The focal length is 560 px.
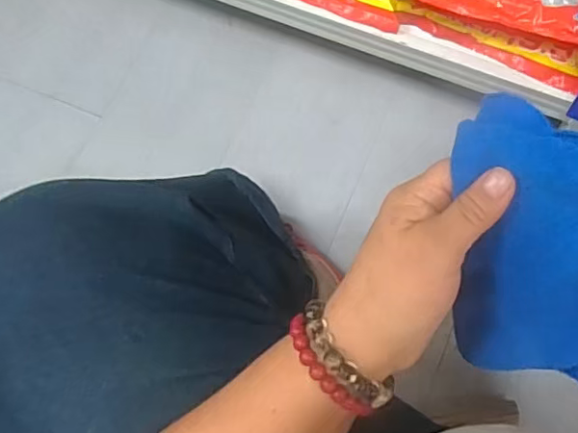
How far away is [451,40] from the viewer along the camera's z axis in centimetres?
65.1

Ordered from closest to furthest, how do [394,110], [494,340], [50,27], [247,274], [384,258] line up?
1. [384,258]
2. [494,340]
3. [247,274]
4. [394,110]
5. [50,27]

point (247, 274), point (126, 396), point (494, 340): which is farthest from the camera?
point (247, 274)

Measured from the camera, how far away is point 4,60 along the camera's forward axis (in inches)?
38.31

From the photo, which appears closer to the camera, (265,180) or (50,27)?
(265,180)

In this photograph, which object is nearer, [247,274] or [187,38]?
[247,274]

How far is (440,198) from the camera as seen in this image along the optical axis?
290 millimetres

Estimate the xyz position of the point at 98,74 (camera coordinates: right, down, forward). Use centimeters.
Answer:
(-28.2, -22.6, 92.9)

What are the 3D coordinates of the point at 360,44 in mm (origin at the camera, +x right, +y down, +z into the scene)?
(94, -225, 709)

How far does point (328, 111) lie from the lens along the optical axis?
85.8 cm

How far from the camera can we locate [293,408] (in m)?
0.294

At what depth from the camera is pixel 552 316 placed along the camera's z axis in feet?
0.969

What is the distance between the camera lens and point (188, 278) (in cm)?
42.2

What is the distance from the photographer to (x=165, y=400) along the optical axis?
15.78 inches

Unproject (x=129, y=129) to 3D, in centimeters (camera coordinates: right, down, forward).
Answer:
(-22.6, -13.6, 89.9)

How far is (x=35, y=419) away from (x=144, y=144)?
0.565m

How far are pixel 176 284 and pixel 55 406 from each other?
9.0cm

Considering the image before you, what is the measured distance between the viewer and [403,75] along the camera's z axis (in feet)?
2.746

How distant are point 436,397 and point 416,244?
571mm

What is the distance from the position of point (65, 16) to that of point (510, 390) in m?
0.873

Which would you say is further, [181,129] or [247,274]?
[181,129]

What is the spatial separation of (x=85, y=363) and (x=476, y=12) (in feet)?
1.561

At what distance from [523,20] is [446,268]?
405 mm
